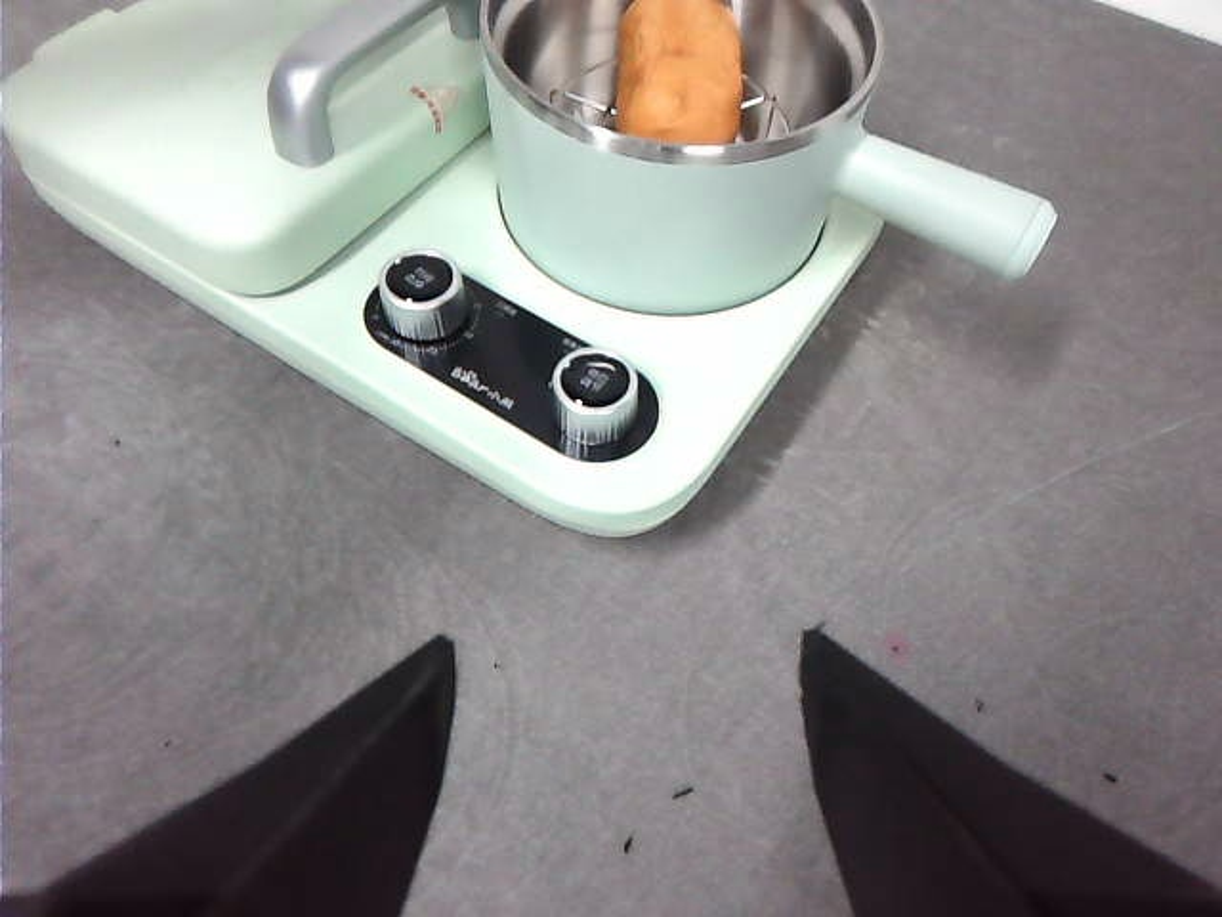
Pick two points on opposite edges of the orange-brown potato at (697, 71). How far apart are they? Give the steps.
Physical size ≈ 4.8 cm
Edges: (619, 71), (741, 71)
Size in pixels = 741 - 619 = 122 px
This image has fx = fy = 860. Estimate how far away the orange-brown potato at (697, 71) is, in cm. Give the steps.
Distance = focal length × physical size / size in pixels = 860 × 4.8 / 122 = 33.8 cm
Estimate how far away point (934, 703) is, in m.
0.344
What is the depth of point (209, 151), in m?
0.356
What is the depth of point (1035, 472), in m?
0.405
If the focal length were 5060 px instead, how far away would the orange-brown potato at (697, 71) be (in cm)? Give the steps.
Distance = focal length × physical size / size in pixels = 5060 × 4.8 / 122 = 199.1 cm
